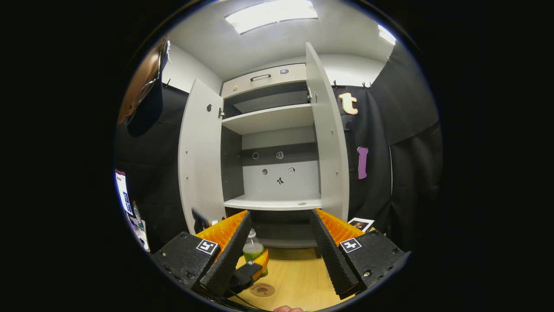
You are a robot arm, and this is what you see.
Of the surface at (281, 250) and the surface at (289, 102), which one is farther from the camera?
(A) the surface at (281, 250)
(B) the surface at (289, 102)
B
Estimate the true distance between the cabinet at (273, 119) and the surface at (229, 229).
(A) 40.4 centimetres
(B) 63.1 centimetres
B
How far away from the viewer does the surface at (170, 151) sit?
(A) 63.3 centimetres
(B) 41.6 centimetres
A
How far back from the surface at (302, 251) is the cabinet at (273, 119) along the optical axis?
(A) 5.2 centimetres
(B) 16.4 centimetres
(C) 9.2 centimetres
B
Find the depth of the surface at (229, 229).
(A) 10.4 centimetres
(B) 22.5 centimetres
A
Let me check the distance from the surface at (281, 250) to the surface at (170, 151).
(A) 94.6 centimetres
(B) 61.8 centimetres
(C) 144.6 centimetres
A
